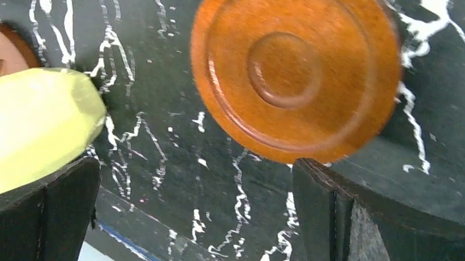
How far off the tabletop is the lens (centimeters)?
16.4
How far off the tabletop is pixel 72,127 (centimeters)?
4.3
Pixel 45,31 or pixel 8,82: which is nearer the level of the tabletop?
pixel 45,31
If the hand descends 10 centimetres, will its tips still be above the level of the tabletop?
no
